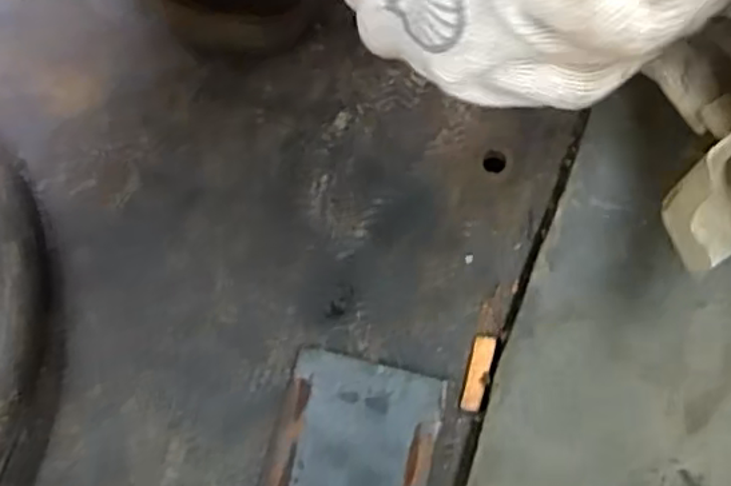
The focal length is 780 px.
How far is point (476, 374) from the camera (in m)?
0.355
